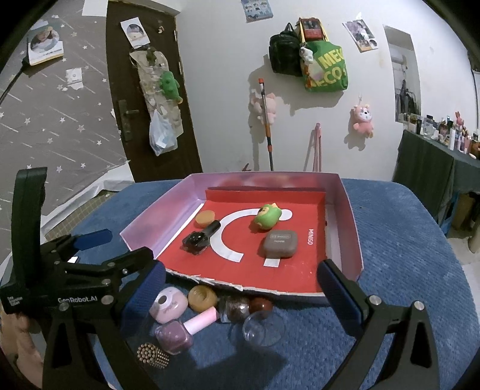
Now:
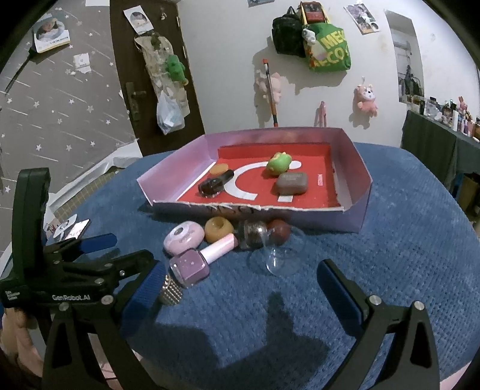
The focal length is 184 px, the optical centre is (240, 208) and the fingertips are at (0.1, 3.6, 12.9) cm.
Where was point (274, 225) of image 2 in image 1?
[256, 302]
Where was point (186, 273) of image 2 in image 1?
[171, 344]
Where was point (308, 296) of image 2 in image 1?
[284, 372]
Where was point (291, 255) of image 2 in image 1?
[272, 331]
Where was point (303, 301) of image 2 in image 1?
[278, 377]
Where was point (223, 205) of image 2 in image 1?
[205, 280]
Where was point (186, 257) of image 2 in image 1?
[170, 329]
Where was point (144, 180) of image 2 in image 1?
[127, 233]
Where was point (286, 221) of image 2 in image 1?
[269, 299]
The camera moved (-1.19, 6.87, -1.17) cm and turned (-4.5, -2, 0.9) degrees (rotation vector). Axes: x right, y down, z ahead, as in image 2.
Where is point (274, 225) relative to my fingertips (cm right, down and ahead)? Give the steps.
Match in image 1: (256, 302)
Lens distortion: too large to triangulate
Depth: about 19.2 cm
Right of the camera = (x - centre x) * depth / focal length = (274 - 240) * 19.2 / 184 = 3.5 cm
Down from the camera = (y - centre y) * depth / focal length = (225 - 208) * 19.2 / 184 = 1.8 cm
Offset = (right, down, depth) - fingertips = (3.5, 1.8, 19.2) - (0.1, 3.6, 12.9) = (3.4, -1.8, 6.3) cm
Between the fingers? no
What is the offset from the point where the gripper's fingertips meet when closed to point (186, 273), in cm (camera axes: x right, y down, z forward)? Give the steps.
Match in image 1: (171, 344)
Lens distortion: too large to triangulate
Depth: about 16.9 cm
Right of the camera: about -5.3 cm
Down from the camera: about 6.4 cm
Offset = (right, down, depth) - fingertips = (-5.3, 6.4, 16.9) - (0.1, 3.6, 12.9) = (-5.4, 2.8, 4.0) cm
Between the fingers? no
